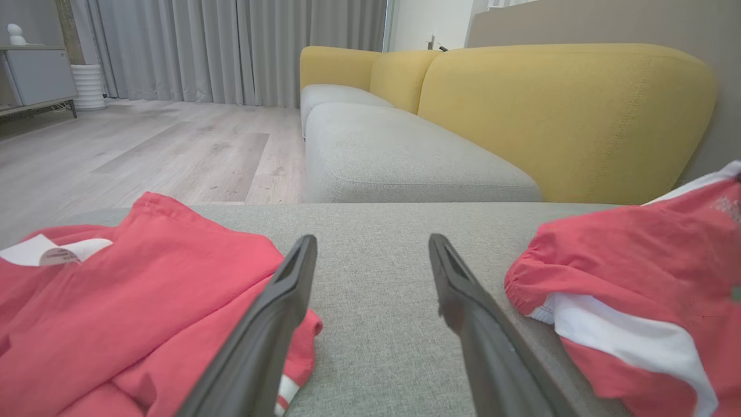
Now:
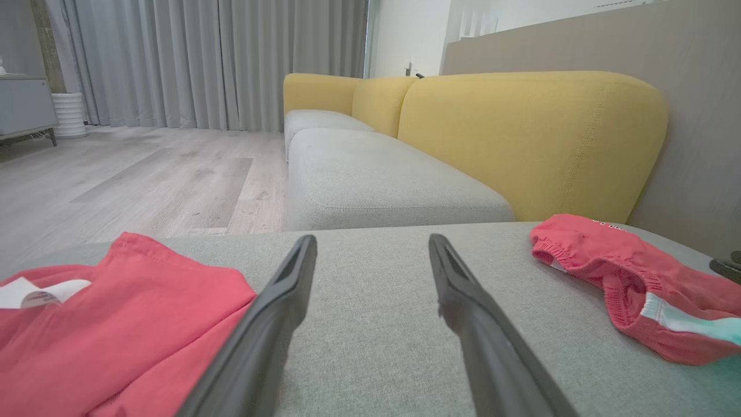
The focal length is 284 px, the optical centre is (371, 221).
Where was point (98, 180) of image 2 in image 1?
[118, 152]
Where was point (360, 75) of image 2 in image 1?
[379, 48]
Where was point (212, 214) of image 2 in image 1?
[230, 188]
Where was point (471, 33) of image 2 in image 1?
[500, 4]
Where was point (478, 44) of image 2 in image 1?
[508, 15]
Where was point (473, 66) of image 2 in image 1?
[501, 38]
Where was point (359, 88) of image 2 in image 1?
[378, 62]
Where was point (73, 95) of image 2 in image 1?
[91, 67]
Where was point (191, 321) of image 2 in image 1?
[220, 286]
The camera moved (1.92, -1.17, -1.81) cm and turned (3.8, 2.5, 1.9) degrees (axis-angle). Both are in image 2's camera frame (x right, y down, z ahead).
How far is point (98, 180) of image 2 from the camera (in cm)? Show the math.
Match in image 1: (118, 152)
Lens distortion: too large to triangulate
Depth by eye ≈ 146.0 cm
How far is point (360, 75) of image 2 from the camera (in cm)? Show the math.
Match in image 1: (379, 48)
Lens distortion: small
With the camera's turn undone = (379, 48) rotated by (-3.8, -2.5, -1.9) degrees = (361, 73)
Parallax in y = 73 − 75 = -2 px, too small to triangulate
Depth by eye ≈ 334.6 cm
